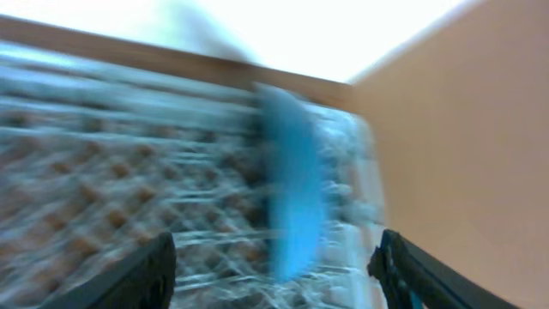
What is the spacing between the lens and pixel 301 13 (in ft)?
1.18

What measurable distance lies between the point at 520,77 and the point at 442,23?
0.443ft

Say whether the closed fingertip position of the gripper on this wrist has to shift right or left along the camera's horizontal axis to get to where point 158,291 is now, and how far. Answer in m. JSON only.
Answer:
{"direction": "left", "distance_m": 0.034}

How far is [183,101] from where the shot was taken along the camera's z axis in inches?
14.37

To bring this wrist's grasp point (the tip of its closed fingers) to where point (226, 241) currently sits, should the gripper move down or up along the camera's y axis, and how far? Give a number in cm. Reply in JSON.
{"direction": "down", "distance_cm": 7.5}

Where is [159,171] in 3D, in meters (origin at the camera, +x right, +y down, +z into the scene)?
(-0.135, 0.022, 0.336)

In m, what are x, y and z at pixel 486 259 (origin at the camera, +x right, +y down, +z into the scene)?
(0.287, 0.142, 0.368)

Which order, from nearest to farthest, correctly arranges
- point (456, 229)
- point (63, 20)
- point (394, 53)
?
point (63, 20)
point (456, 229)
point (394, 53)

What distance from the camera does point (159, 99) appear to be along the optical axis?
0.35m

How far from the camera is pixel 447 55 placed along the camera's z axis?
41.5cm

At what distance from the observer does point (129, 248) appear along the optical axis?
298 millimetres

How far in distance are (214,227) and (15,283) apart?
18.7 centimetres

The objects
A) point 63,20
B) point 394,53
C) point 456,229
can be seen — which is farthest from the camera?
point 394,53

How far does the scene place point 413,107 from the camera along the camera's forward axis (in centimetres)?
45.6

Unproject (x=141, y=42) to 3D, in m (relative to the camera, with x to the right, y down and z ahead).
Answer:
(-0.172, -0.146, 0.366)

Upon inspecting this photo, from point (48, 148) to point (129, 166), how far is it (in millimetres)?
79

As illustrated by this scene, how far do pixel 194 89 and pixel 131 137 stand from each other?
103 millimetres

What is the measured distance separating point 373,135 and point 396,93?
0.08 metres

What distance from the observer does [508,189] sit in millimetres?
350

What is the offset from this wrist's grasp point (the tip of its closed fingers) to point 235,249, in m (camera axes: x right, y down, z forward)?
(-0.046, 0.086, 0.255)

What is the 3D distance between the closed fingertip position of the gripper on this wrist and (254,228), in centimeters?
27.8

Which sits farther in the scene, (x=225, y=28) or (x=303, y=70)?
(x=303, y=70)

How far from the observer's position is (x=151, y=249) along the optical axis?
79 millimetres

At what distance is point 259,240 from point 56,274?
21.5cm

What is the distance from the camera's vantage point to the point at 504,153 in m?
0.35

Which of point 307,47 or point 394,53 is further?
point 394,53

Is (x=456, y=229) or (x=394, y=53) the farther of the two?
(x=394, y=53)
